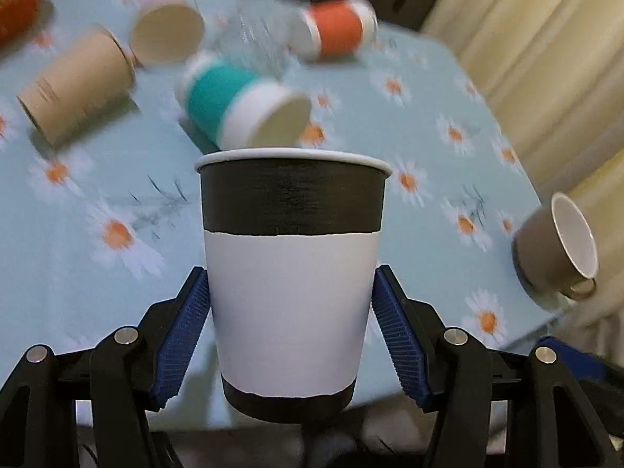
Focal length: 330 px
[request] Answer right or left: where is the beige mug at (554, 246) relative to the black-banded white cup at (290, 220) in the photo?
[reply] right
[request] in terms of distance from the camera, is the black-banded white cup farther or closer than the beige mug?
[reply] closer
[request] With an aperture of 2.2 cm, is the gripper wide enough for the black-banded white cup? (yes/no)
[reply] no
